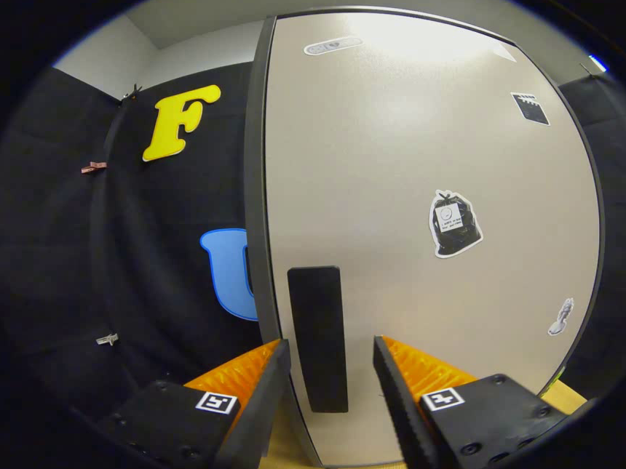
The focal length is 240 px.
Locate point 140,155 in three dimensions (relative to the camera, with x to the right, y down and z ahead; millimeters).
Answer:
(-606, -314, 628)

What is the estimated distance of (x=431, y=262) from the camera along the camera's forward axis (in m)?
0.136

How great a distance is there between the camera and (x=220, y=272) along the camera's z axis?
56.4cm

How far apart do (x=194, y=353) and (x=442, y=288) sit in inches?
28.37

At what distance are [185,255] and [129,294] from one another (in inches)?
10.34

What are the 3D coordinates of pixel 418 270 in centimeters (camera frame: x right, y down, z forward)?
(6.5, 2.6, 13.7)

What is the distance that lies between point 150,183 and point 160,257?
27.4 centimetres

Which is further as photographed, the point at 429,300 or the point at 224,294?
the point at 224,294

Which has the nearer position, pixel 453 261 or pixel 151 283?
pixel 453 261

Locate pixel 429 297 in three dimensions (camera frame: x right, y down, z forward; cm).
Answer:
(7.5, 4.7, 13.7)

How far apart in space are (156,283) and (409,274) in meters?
0.708

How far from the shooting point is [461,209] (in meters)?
0.134

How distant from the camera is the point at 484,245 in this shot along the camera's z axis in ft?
0.440

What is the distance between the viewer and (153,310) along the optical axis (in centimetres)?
57.4

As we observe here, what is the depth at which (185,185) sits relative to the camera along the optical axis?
24.91 inches

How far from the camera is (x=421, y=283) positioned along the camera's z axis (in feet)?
0.449

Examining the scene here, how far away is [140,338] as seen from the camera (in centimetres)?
54.5

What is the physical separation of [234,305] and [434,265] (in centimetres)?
53.8

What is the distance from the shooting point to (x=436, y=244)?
0.445 feet

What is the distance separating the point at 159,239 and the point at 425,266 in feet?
2.358
